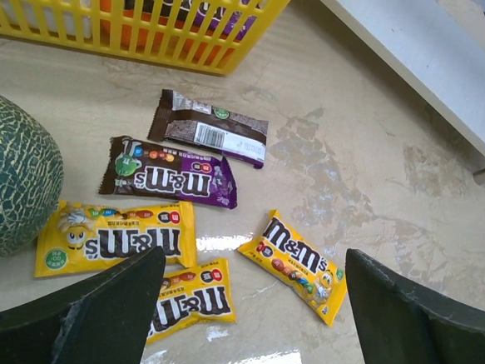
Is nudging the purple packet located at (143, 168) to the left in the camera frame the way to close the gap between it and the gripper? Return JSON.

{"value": "no"}

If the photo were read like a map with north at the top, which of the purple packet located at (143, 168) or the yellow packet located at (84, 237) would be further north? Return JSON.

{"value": "the purple packet"}

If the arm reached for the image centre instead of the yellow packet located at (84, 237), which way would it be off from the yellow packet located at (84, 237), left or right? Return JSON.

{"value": "right"}

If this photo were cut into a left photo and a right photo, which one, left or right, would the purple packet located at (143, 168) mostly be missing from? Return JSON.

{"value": "right"}

